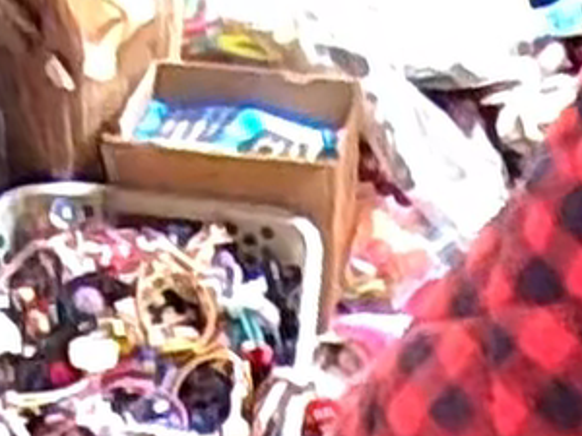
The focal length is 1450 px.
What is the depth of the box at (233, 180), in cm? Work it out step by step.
Endpoints: (102, 167), (359, 167)
Physical span ≈ 15.4 cm
Span in pixels = 359 - 102 = 257 px
Distance from the camera = focal length × physical span / span in pixels = 1450 × 15.4 / 257 = 86.9 cm
